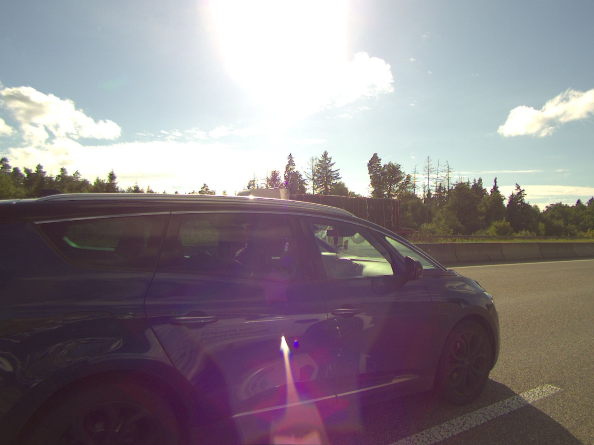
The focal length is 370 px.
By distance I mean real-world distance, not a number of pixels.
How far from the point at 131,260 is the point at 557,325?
248 inches

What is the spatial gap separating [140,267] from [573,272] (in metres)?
14.5

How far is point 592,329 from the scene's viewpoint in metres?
5.57

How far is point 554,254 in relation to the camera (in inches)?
805

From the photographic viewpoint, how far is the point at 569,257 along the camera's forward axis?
1845cm

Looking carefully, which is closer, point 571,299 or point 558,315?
point 558,315

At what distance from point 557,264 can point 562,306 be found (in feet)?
32.0

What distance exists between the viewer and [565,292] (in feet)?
28.2

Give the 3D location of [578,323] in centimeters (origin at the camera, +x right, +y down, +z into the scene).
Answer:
(440, 152, 587)

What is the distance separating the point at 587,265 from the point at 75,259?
18.0 m

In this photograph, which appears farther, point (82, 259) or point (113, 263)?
point (82, 259)

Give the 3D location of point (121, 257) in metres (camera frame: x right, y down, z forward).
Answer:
(-0.92, 0.17, 1.88)

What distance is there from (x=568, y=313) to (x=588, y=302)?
66.8 inches

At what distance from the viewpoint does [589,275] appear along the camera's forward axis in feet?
38.2

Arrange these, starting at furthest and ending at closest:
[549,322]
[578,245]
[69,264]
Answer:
[578,245] > [549,322] > [69,264]

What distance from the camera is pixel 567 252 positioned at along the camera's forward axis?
70.6 ft

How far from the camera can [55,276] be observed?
2435mm

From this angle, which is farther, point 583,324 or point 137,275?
point 583,324

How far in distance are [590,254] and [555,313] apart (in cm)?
1907

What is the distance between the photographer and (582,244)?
2277 cm

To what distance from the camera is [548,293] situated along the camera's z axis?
846 centimetres

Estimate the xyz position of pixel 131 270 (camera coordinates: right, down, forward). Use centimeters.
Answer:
(-82, 23, 177)

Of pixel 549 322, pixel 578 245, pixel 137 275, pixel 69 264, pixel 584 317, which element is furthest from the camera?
pixel 578 245
